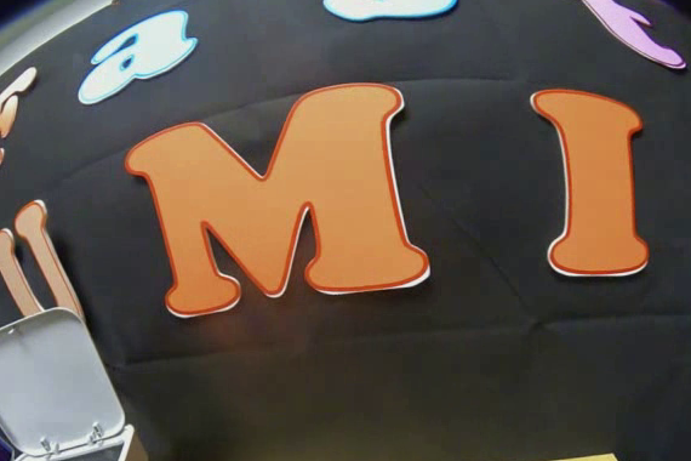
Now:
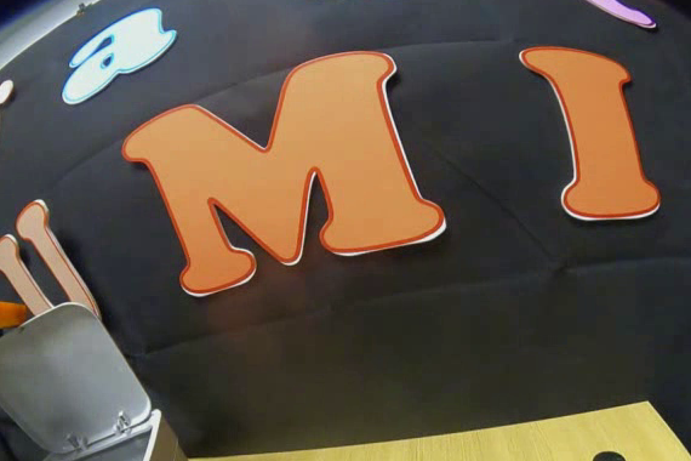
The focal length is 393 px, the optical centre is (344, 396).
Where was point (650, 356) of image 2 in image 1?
[619, 411]
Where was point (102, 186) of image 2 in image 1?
[102, 194]
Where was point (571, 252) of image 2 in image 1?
[551, 307]
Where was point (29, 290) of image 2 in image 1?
[20, 288]
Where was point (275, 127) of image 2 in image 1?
[275, 156]
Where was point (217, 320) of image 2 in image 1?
[198, 342]
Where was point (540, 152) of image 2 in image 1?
[534, 202]
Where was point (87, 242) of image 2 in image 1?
[81, 248]
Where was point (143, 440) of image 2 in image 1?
[115, 453]
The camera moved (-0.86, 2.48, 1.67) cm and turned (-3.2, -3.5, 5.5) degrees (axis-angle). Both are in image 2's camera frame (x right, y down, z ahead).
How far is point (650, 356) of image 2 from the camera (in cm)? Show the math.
Same point in image 1: (619, 411)
Lens distortion: too large to triangulate
Depth ≈ 55.8 cm
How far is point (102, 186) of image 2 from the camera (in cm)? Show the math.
Same point in image 1: (102, 194)
Lens distortion: too large to triangulate
Depth ≈ 43.4 cm
